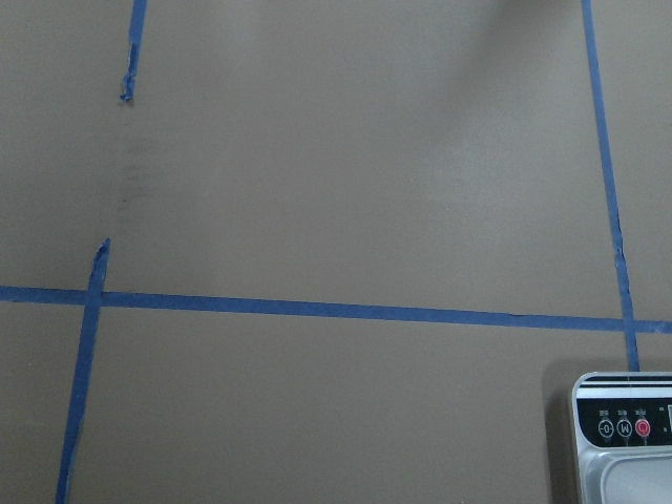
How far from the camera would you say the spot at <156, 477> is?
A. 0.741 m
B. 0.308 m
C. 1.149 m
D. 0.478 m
B.
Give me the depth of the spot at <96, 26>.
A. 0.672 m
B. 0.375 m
B.
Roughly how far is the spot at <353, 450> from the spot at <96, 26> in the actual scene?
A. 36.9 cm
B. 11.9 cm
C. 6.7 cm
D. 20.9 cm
A.
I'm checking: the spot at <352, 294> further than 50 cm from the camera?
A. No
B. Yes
A.
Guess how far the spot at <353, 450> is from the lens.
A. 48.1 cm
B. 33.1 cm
B.
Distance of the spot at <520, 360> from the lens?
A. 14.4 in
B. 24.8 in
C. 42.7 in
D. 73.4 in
A.
